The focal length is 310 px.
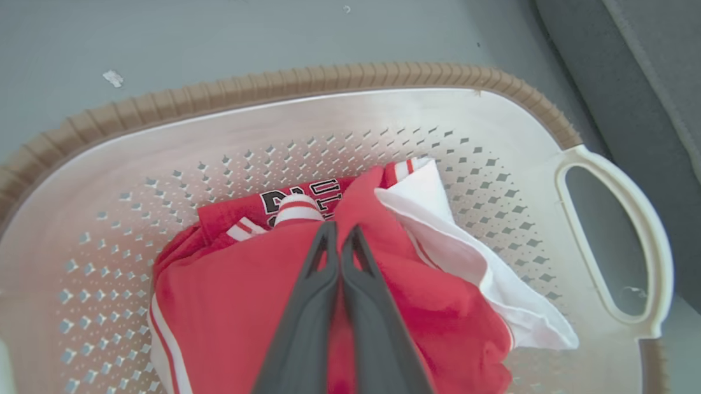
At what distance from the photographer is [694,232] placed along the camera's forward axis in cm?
31.1

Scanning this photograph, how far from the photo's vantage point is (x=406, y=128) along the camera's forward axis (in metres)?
0.200

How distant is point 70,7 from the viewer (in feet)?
0.856

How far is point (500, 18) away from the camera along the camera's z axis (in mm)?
464

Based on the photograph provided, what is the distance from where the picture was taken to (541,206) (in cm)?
19.9

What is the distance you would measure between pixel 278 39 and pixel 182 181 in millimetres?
224

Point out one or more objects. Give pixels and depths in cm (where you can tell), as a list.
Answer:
- clothing (224, 310)
- seat (689, 43): 26.6 cm

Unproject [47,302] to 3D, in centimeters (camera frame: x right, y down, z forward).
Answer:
(-12.7, 4.4, 12.6)

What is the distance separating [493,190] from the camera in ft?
0.723

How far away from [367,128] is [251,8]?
23.8 centimetres

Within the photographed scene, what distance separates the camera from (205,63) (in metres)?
0.291

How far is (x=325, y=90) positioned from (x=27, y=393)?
0.168m

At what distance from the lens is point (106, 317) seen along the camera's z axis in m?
0.167

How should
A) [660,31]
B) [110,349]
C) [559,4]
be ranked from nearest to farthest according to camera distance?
1. [110,349]
2. [660,31]
3. [559,4]

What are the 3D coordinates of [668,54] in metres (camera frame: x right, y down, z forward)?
(0.298, -0.134, 0.282)

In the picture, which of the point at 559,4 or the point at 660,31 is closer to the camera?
the point at 660,31

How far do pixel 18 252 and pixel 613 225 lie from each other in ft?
1.862

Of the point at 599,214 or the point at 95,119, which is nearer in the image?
the point at 95,119
